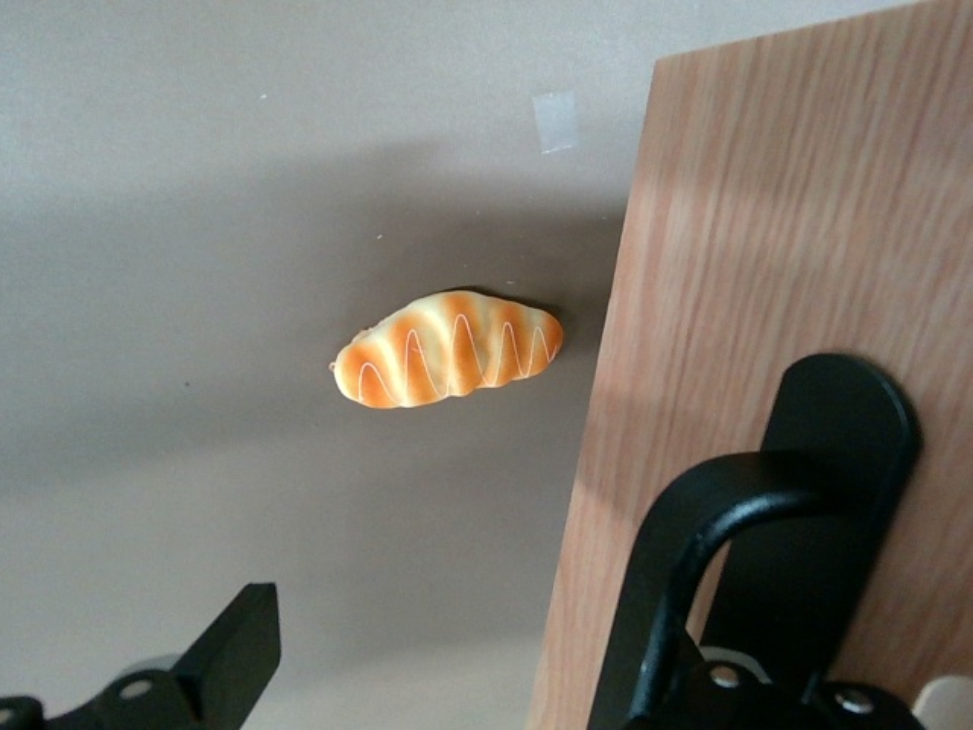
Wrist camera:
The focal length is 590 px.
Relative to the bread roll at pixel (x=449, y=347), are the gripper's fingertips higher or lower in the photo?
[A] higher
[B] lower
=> [B]
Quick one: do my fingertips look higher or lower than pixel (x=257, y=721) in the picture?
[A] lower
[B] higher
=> [B]
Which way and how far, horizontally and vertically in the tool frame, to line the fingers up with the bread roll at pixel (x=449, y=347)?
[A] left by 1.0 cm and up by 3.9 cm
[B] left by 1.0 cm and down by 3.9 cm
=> [A]
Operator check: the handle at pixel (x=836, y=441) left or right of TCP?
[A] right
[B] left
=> [A]
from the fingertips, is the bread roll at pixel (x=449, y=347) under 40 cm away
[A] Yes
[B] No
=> [A]
